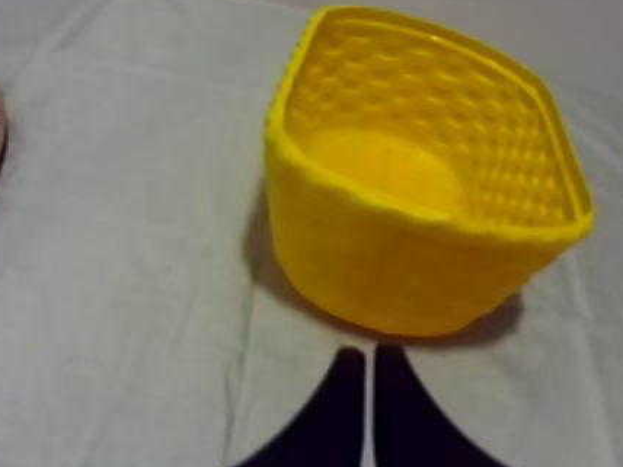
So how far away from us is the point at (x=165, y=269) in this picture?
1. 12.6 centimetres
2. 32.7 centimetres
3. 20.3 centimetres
2.
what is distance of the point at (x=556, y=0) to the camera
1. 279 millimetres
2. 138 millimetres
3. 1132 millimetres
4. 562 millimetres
4.
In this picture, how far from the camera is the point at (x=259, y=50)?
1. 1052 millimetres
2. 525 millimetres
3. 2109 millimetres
2.
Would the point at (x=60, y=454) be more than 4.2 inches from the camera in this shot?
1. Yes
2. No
1.
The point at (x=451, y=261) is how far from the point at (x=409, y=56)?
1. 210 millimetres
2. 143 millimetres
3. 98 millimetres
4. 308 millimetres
1.
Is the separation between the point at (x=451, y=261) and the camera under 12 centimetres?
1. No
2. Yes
1.
